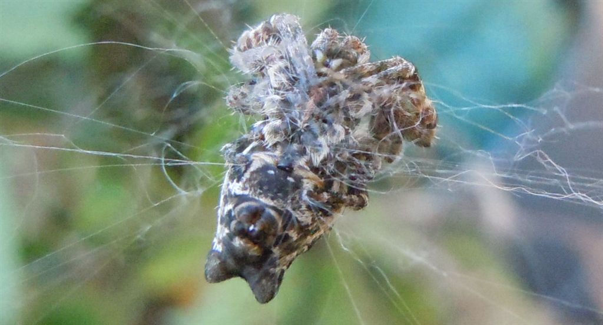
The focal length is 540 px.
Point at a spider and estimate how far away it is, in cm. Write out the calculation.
Pixel: (306, 144)
Edges: (217, 281), (361, 40)
Apparent size = sqrt((361 - 217)^2 + (281 - 40)^2) = 281 px
Physical size: about 1.2 cm
Depth = focal length * physical size / apparent size = 540 * 1.2 / 281 = 2.3 cm
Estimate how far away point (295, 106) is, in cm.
2.3
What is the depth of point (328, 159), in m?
0.02
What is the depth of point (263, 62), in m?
0.02
